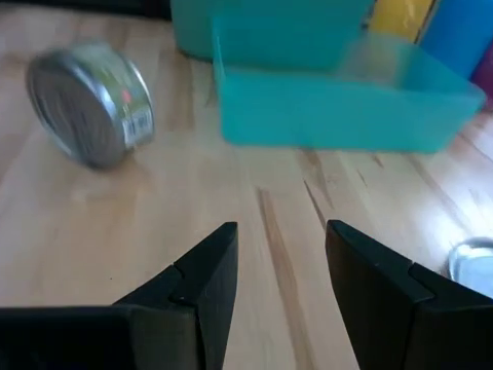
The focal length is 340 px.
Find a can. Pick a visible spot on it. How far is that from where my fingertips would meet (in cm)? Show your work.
Where the fingertips would meet: at (289, 239), depth ≈ 10.9 cm
Can: at (87, 90), depth ≈ 20.4 cm
Ahead = object depth - fingertip depth = 20.4 - 10.9 = 9.5 cm
Right of the fingertips ≈ -11.5 cm
Down from the fingertips ≈ -7.5 cm
Straight-line distance = √(ahead² + right² + down²) = √(9.5² + (-11.5)² + (-7.5)²) = 16.7 cm
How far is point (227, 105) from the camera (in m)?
0.277
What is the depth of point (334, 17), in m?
0.414
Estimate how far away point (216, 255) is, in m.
0.079
